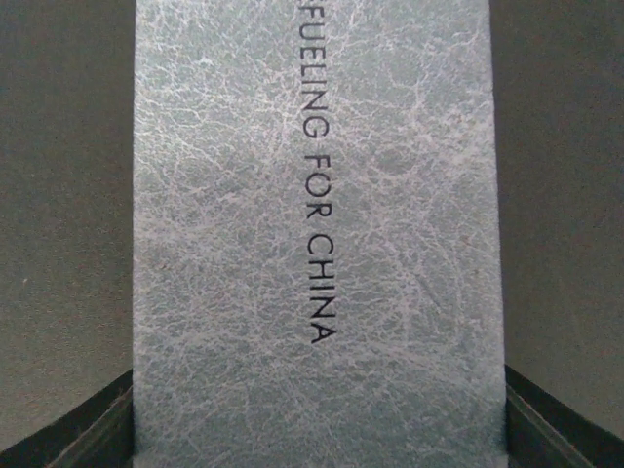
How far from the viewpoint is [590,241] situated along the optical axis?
0.334ft

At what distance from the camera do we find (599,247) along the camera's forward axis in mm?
102

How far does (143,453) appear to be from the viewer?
6.5 centimetres

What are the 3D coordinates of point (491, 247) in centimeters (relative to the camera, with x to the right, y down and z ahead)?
(3.2, 0.2, 6.7)

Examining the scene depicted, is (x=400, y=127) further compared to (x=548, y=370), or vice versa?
(x=548, y=370)

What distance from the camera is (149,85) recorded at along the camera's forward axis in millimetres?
67

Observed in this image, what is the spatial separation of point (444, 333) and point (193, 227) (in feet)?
0.155

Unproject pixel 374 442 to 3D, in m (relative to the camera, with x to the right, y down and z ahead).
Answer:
(0.011, 0.036, 0.065)

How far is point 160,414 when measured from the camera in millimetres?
65

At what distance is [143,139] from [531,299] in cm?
10.1

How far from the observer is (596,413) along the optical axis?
0.329 feet

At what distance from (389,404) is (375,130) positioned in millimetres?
48

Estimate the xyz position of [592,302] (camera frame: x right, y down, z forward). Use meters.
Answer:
(0.076, 0.018, 0.101)

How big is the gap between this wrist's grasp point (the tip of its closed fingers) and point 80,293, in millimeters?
66

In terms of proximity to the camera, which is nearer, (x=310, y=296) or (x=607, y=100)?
(x=310, y=296)

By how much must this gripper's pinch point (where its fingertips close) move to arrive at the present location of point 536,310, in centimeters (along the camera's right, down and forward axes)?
(5.8, -1.3, 0.6)

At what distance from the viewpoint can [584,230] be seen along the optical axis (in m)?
0.102

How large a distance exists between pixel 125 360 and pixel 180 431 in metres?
0.043

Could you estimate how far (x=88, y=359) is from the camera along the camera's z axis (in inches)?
3.92

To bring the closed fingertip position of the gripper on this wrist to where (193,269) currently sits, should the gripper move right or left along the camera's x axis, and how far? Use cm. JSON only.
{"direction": "left", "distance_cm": 2.2}

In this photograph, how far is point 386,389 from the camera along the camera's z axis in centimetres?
6.5

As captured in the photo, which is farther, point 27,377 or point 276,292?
point 27,377
